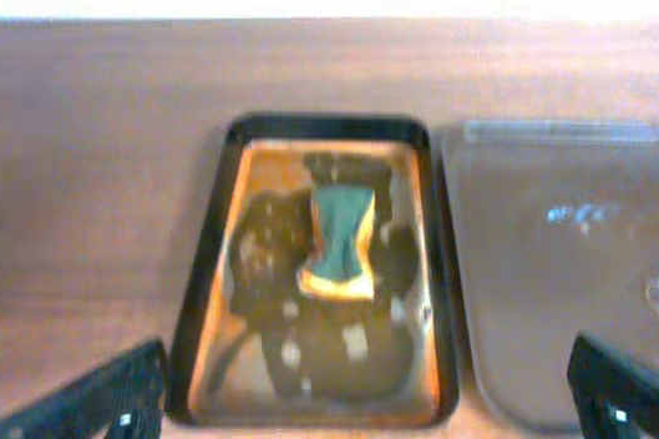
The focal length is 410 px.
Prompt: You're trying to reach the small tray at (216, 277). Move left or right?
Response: left

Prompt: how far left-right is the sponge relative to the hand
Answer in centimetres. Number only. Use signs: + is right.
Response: -2.4

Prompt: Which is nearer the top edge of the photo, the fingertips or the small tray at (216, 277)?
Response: the small tray at (216, 277)

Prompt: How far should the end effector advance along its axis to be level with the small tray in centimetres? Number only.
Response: 19.9

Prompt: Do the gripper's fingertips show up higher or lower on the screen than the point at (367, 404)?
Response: higher

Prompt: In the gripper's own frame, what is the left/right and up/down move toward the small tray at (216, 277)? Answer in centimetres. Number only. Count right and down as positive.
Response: -12.5, 11.6

